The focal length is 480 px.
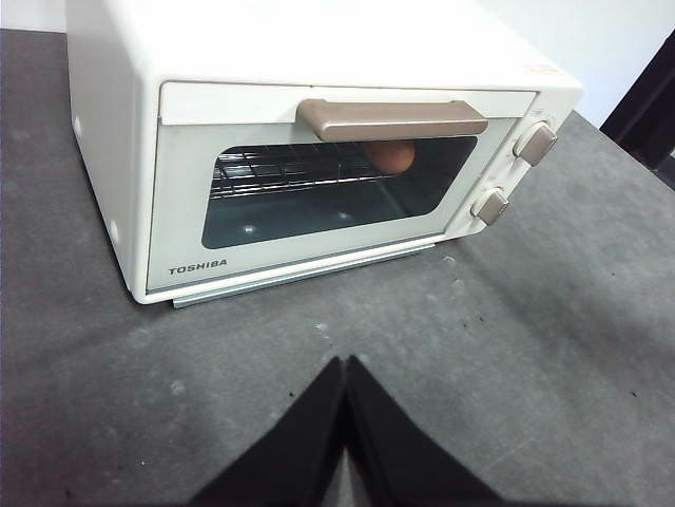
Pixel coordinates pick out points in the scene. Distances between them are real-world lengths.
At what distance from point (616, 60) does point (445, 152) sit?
4.361 feet

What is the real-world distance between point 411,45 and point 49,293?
1.041 ft

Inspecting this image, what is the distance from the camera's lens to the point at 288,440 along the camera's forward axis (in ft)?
0.269

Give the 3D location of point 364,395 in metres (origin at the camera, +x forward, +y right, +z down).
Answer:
(0.096, 0.004, 0.028)

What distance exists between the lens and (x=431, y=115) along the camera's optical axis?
1.006 feet

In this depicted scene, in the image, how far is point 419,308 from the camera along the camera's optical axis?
46.6 cm

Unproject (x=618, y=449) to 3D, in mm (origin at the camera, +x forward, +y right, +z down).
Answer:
(428, 243, 174)

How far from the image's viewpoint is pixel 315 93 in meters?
0.271

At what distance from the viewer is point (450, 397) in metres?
0.406

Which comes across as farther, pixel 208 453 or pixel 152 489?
pixel 208 453

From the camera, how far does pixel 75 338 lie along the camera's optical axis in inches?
13.19

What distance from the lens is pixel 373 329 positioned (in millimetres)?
430

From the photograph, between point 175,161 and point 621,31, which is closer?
point 175,161

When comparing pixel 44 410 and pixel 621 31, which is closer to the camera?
pixel 44 410

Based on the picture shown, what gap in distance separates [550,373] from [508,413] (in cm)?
7.8

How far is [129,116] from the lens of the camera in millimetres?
249

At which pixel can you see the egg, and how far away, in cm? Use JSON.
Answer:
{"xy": [390, 157], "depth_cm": 36.4}

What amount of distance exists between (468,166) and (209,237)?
0.233 m
